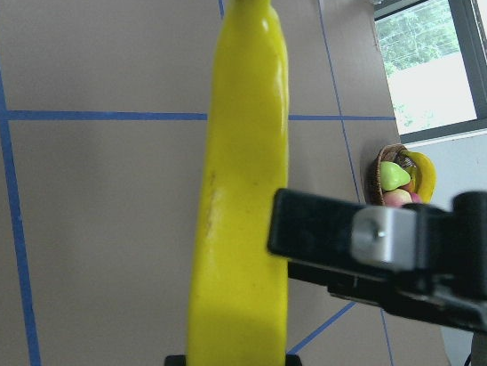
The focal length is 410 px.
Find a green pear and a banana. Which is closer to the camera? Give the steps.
Green pear: at (395, 176), depth ≈ 98.3 cm
Banana: at (239, 281), depth ≈ 13.1 cm
Depths: 13.1 < 98.3
Closer: banana
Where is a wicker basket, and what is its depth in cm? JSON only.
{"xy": [389, 152], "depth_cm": 108.8}
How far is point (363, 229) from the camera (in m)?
0.115
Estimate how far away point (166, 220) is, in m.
0.536
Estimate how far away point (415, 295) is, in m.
0.113
